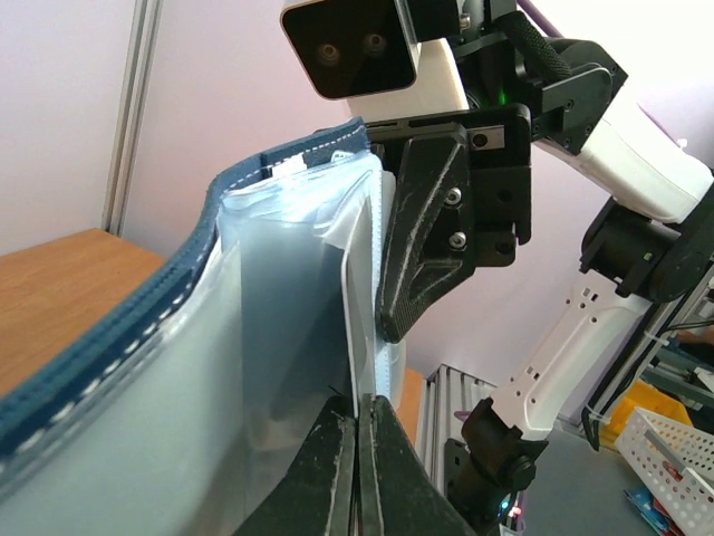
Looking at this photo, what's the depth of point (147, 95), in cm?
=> 79.2 centimetres
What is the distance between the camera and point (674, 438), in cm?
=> 72.1 centimetres
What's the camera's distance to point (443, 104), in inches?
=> 7.3 inches
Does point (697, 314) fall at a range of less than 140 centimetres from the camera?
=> yes
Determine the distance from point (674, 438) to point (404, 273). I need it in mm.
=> 827 millimetres
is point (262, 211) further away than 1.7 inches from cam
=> yes
